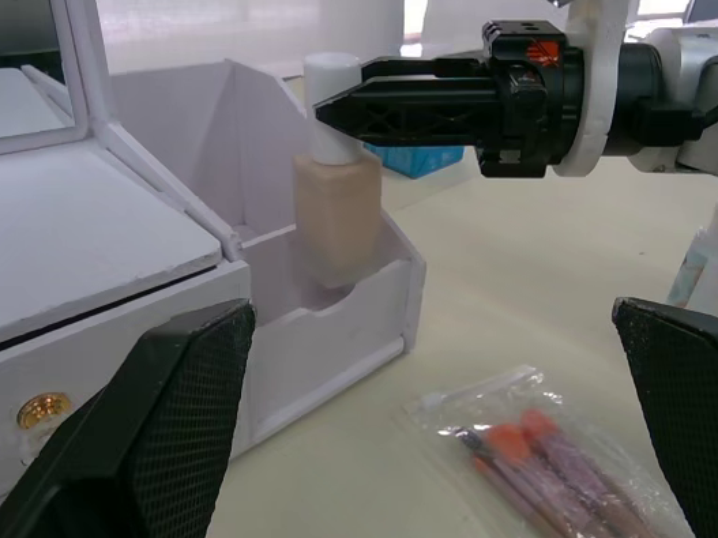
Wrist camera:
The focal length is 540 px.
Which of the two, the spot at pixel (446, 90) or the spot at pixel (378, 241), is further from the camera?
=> The spot at pixel (378, 241)
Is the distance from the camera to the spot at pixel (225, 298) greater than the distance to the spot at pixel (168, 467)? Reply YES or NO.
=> YES
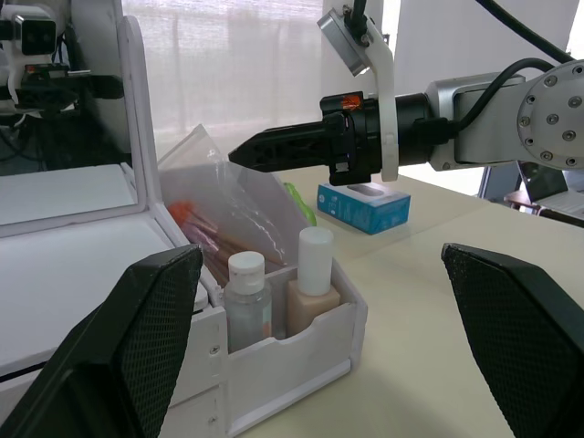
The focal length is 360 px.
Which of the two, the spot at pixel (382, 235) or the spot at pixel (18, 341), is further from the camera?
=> The spot at pixel (382, 235)
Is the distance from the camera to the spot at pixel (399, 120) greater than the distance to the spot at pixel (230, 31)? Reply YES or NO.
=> NO
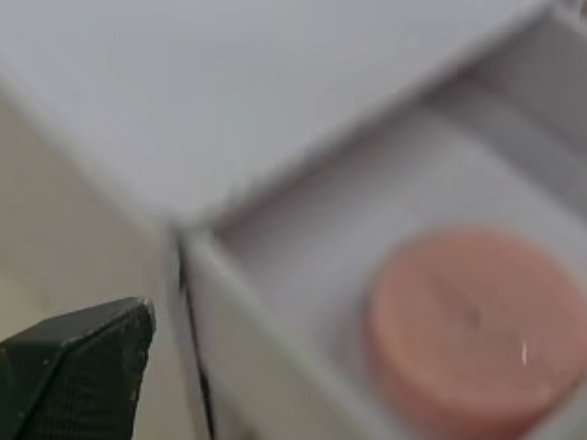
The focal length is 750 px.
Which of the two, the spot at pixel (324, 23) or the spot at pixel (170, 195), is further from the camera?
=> The spot at pixel (324, 23)
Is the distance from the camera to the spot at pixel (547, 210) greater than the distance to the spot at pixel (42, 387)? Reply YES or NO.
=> YES
